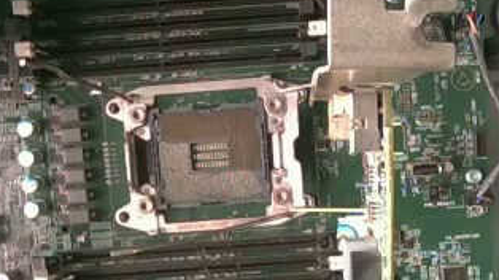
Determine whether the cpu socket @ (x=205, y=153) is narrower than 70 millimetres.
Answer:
no
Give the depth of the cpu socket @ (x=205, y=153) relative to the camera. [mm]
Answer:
320 millimetres
